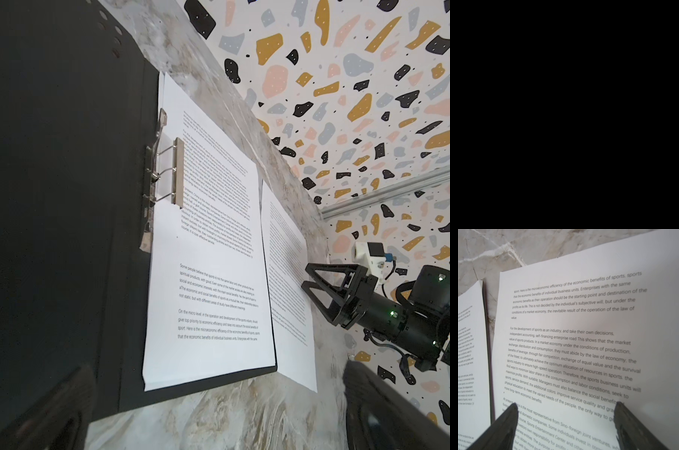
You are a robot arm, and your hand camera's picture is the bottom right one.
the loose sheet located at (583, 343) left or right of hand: Right.
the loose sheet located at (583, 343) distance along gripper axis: 37 mm.
